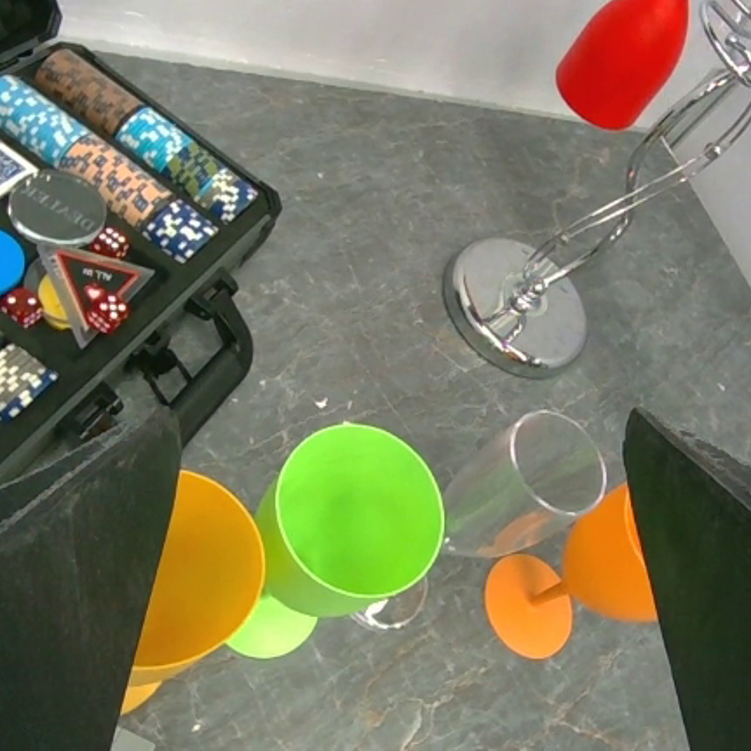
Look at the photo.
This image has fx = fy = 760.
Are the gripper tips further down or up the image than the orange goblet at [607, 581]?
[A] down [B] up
B
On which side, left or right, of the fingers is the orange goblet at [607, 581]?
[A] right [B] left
A
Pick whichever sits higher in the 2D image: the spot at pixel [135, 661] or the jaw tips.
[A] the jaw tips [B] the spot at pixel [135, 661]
A
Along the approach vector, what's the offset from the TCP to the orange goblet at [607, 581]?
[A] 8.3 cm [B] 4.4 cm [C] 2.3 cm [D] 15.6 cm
A
